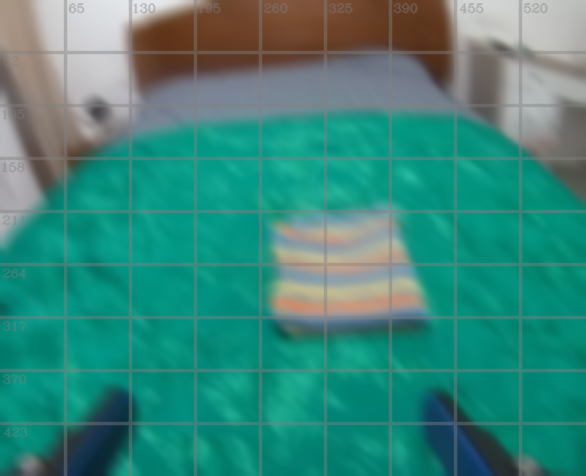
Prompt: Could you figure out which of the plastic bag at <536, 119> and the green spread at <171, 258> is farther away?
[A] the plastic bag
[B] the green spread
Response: [A]

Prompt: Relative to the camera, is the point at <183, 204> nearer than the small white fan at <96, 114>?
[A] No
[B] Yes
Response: [B]

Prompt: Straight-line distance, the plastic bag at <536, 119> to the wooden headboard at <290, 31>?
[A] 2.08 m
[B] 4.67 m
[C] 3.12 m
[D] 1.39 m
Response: [D]

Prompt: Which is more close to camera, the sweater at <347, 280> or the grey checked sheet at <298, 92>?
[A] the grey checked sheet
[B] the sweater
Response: [B]

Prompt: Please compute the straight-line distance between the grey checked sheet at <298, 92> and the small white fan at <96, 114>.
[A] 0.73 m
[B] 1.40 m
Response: [B]

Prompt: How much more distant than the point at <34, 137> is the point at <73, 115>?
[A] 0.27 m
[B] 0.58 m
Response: [A]

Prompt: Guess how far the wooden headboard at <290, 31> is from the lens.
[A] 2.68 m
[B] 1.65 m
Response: [B]

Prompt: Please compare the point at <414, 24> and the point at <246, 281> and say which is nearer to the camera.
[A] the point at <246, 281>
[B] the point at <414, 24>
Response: [A]

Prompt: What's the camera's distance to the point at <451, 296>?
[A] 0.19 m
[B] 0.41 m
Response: [B]

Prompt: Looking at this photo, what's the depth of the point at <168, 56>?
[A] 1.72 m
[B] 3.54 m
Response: [A]

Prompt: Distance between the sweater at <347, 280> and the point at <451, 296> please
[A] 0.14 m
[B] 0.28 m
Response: [A]

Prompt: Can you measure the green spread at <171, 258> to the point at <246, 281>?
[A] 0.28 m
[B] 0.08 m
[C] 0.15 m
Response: [C]

